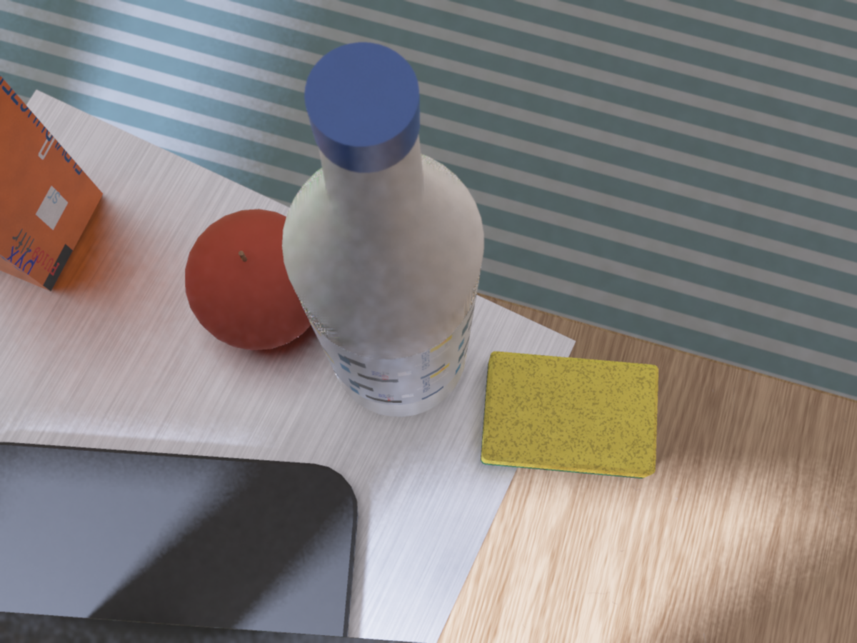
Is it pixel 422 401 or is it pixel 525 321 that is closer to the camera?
pixel 422 401

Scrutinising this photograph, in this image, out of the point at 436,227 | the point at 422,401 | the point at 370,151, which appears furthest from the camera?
the point at 422,401

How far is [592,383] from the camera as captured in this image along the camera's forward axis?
512mm

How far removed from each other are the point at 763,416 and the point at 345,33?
124.5 cm

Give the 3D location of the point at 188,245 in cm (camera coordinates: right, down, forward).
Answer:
(-13.9, -4.4, 55.9)

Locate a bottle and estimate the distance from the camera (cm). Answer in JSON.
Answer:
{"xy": [382, 238], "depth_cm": 31.1}

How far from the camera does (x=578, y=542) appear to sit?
517 millimetres

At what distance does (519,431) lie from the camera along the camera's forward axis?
506 mm

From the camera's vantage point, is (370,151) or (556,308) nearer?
(370,151)

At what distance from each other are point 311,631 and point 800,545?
263mm

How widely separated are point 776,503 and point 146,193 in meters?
0.40

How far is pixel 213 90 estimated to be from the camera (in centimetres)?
158.5

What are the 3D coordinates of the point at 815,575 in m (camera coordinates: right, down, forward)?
(0.206, 0.135, 0.512)

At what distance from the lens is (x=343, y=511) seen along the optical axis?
0.51 metres

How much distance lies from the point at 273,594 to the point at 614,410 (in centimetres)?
20.3

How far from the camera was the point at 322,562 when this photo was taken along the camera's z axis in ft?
1.65

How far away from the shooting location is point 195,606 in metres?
0.50

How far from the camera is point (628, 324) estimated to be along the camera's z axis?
1.48 meters
